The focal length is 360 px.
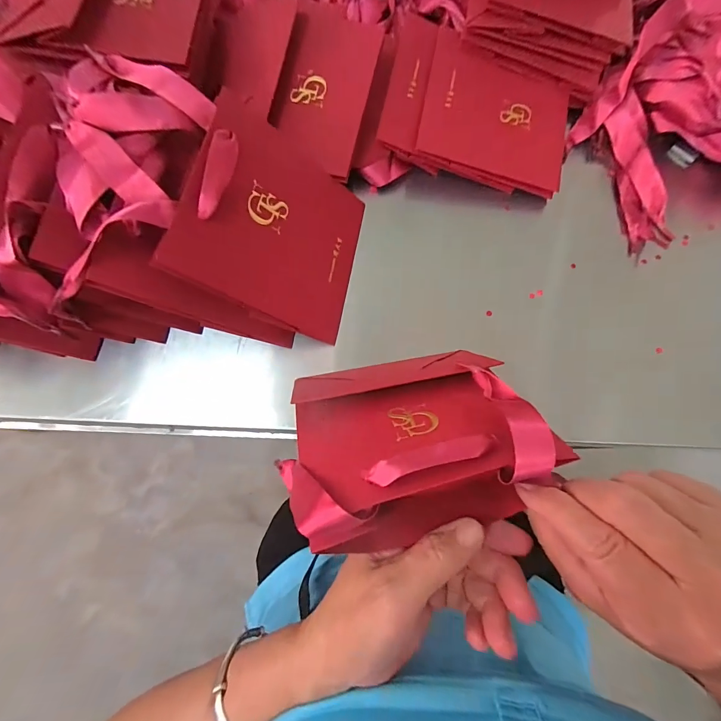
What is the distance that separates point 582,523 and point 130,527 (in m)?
1.19

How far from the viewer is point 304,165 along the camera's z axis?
0.29 metres

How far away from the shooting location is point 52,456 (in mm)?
1036

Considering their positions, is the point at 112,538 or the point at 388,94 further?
the point at 112,538

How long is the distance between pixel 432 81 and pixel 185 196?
0.873ft

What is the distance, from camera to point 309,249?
0.28m

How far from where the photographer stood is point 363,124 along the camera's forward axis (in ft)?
1.03

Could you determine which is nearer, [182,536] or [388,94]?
[388,94]

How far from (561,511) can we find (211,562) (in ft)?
3.98

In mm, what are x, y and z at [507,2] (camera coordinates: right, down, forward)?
(132, -321, 321)

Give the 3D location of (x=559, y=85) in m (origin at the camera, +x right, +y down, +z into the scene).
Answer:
(0.194, -0.267, 0.348)

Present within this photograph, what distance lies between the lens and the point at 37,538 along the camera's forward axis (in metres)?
1.08

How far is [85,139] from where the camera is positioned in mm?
221

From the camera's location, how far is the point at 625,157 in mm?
348

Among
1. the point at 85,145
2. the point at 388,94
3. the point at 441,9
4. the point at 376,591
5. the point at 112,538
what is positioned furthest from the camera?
the point at 112,538

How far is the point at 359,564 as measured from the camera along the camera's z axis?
19.0cm

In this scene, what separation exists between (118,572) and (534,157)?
4.269ft

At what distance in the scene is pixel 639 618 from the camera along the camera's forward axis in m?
0.14

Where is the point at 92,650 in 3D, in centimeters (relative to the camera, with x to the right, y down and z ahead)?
(-72.0, 77.7, 96.0)

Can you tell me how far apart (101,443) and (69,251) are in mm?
1067

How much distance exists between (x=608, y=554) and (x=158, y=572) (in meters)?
1.21

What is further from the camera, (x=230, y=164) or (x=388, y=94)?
(x=388, y=94)

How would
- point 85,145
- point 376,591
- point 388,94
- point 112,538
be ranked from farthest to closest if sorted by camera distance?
point 112,538 > point 388,94 > point 85,145 > point 376,591
